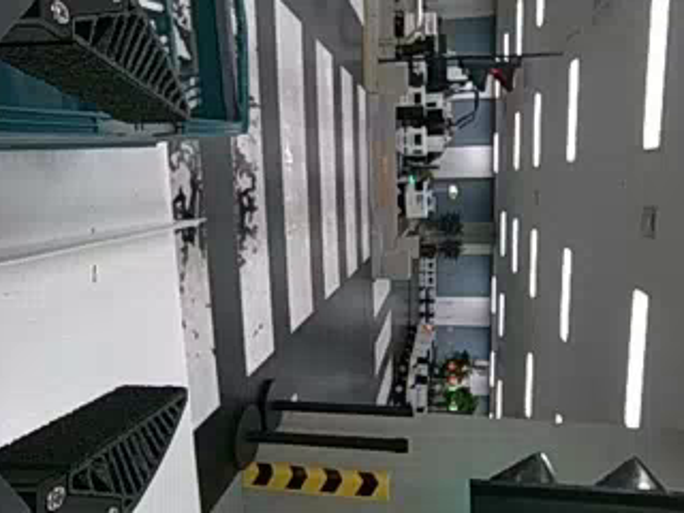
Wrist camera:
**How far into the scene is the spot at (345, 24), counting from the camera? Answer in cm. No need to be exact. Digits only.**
488

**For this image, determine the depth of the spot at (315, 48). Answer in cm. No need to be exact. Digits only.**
383

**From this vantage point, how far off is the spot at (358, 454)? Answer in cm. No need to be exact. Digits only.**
260

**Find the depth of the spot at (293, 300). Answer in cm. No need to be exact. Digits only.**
335

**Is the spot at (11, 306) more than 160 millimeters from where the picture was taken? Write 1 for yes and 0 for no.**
1

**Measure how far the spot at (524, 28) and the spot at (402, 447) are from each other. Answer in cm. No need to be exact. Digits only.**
919

